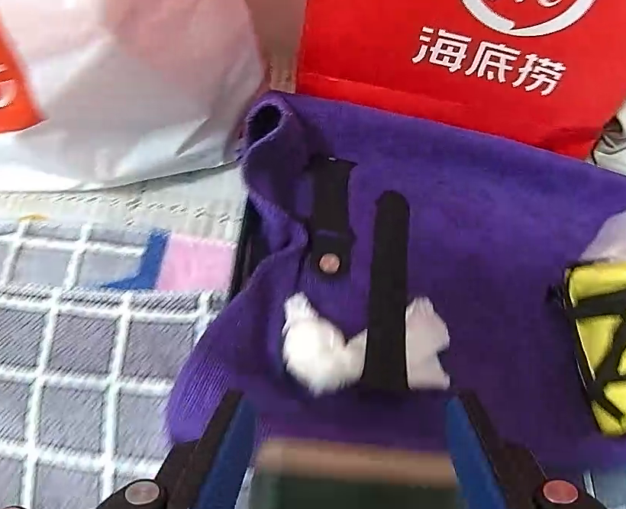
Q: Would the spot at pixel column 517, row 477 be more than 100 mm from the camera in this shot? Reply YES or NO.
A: NO
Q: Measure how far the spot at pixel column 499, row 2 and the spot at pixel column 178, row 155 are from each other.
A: 200 mm
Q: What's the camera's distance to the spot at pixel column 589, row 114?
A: 278 mm
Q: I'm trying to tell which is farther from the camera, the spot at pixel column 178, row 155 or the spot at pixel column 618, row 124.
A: the spot at pixel column 618, row 124
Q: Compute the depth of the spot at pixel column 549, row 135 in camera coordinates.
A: 297 mm
